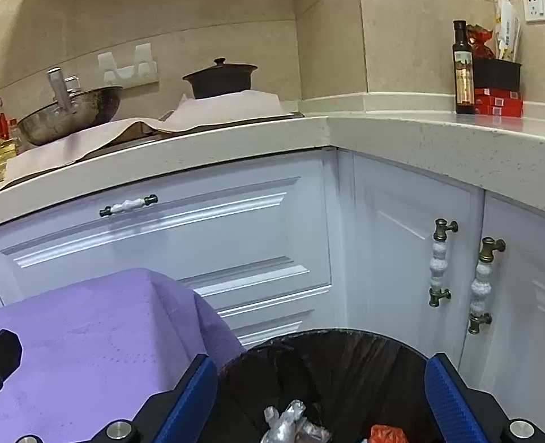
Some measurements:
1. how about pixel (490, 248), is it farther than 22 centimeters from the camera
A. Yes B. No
A. Yes
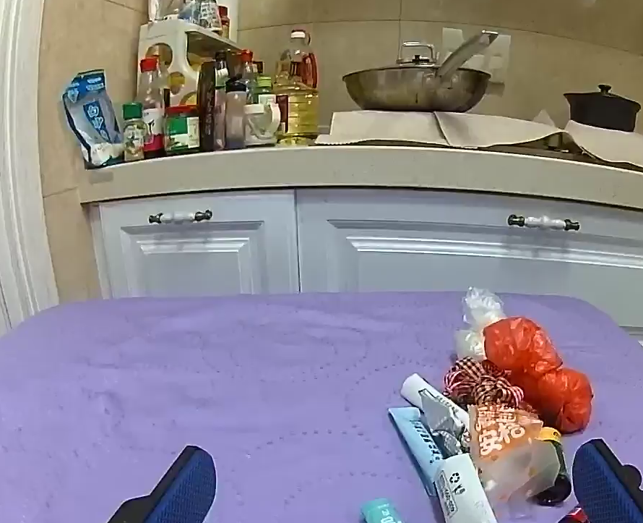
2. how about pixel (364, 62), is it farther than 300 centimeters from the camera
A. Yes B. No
B. No
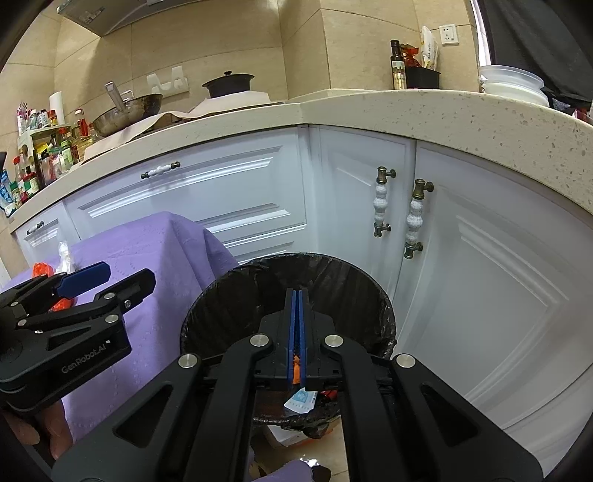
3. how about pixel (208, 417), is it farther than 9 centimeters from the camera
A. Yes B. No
B. No
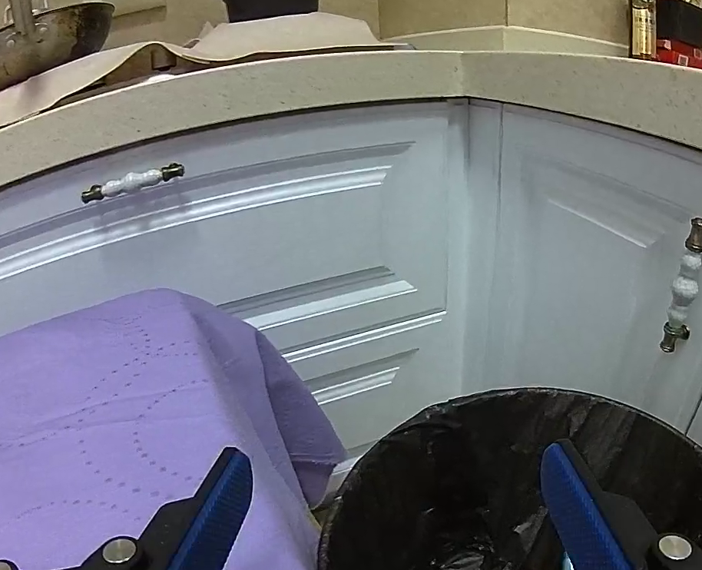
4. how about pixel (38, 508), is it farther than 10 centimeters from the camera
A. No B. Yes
B. Yes
